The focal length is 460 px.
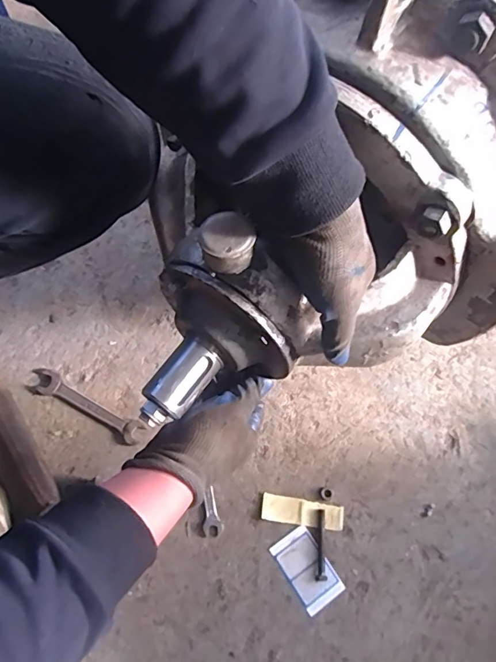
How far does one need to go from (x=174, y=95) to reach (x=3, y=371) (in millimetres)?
558

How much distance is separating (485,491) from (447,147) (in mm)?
497

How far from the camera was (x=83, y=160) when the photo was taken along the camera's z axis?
36.9 centimetres

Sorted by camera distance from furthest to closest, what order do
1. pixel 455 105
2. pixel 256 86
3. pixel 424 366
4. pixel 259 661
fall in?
pixel 424 366 → pixel 259 661 → pixel 455 105 → pixel 256 86

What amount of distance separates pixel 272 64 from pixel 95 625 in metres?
0.36

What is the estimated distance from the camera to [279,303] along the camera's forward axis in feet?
1.27

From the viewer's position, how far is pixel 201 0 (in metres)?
0.22

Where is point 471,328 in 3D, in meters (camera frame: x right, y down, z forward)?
(0.237, -0.003, 0.485)

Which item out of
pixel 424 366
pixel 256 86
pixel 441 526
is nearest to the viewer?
pixel 256 86

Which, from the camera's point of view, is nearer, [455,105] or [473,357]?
[455,105]

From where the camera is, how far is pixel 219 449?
40.5cm

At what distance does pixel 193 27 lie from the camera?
9.09 inches

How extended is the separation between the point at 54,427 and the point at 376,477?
0.46m

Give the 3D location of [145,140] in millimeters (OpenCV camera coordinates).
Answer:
(-87, -161, 388)

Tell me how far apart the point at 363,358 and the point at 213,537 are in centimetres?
33.2

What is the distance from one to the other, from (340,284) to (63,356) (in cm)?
49.2

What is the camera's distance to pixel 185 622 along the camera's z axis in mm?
565

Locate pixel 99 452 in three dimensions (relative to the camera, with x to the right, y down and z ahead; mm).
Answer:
(-206, 168, 635)

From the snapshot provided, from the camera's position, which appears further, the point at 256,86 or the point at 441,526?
the point at 441,526

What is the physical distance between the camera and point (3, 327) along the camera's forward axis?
0.70 metres

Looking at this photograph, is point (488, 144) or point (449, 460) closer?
point (488, 144)

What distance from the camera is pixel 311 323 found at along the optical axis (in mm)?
409

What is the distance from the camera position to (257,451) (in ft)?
2.10
